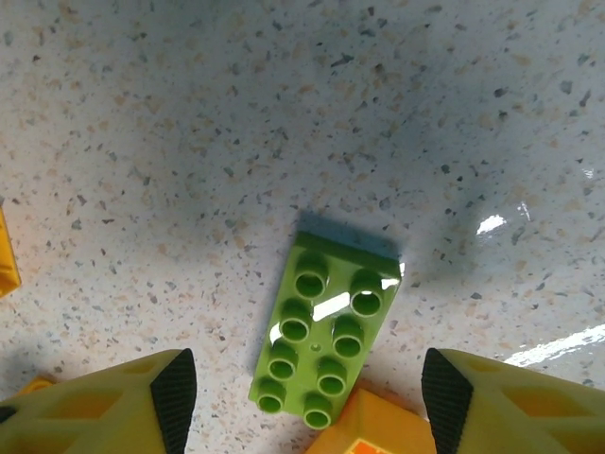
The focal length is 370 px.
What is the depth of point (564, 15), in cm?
7.9
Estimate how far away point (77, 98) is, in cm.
10.3
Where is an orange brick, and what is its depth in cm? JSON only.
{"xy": [383, 432], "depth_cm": 11.2}
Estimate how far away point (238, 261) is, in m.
0.116
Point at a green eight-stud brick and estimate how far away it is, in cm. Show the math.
Pixel: (326, 332)
Opposite edges: (273, 309), (372, 343)
Span in the image = √((372 - 273)² + (343 - 309)²) = 105 px
Real span ≈ 3.1 cm
Distance from the camera = focal length · real span / span in the image = 370 · 3.1 / 105 = 10.9 cm
